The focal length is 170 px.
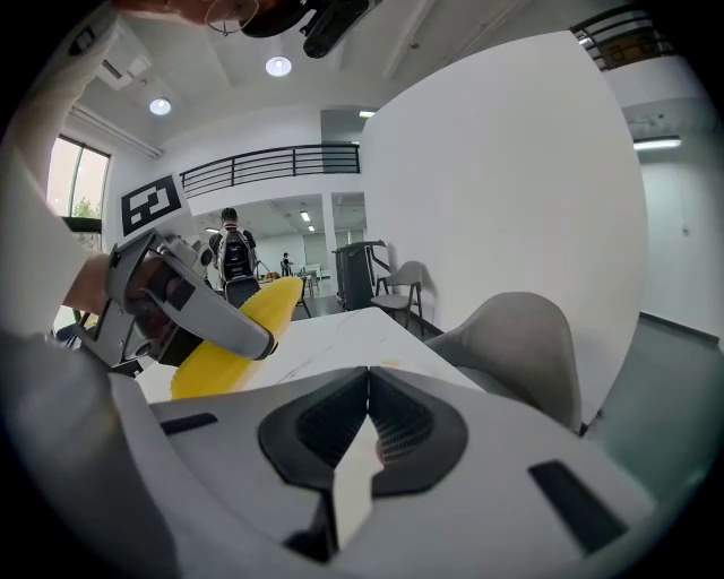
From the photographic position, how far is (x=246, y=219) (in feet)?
13.959

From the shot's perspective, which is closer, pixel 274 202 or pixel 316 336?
pixel 316 336

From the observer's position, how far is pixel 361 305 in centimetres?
232.2

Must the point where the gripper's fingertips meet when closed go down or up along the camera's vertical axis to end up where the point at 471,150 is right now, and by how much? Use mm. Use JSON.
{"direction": "up", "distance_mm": 991}

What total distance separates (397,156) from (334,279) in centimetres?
275.2

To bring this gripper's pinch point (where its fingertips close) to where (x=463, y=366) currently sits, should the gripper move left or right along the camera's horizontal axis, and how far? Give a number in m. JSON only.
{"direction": "right", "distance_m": 0.347}

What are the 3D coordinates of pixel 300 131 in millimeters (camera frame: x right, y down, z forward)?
(-1594, -3724, 3157)

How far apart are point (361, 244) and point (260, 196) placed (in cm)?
277.7

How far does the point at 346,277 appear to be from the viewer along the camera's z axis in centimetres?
229.3

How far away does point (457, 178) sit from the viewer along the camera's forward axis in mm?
1095

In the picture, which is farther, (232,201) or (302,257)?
(302,257)

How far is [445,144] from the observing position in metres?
1.102

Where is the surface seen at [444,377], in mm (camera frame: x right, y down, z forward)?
(123, 146, 239)

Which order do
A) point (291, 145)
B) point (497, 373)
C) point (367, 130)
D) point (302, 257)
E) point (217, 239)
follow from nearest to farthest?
point (497, 373) < point (217, 239) < point (367, 130) < point (291, 145) < point (302, 257)

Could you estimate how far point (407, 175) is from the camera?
1768mm

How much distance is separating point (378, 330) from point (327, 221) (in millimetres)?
3602

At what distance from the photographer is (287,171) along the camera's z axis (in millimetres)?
3266

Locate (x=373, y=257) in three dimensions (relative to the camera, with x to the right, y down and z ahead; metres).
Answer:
(0.104, -0.377, 2.268)

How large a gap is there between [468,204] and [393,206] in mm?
1375

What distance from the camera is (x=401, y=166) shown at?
6.133 ft

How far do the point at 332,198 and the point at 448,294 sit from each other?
11.713 feet

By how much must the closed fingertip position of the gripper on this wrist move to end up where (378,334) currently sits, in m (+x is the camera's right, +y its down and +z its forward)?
(0.037, 0.068, 0.304)

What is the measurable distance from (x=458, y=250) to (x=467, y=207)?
338 millimetres

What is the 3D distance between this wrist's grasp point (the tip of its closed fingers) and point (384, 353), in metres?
0.236

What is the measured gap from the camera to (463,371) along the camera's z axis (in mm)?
501

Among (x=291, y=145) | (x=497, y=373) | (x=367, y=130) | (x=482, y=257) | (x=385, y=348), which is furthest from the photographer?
(x=291, y=145)

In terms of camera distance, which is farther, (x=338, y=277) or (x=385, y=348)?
(x=338, y=277)
